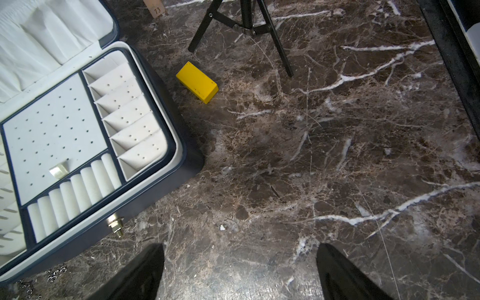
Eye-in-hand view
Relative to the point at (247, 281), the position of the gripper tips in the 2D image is higher.
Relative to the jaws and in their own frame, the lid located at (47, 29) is 7.7in to the left, 4.6in up and 5.6in forward.
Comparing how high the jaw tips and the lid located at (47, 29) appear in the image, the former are lower.
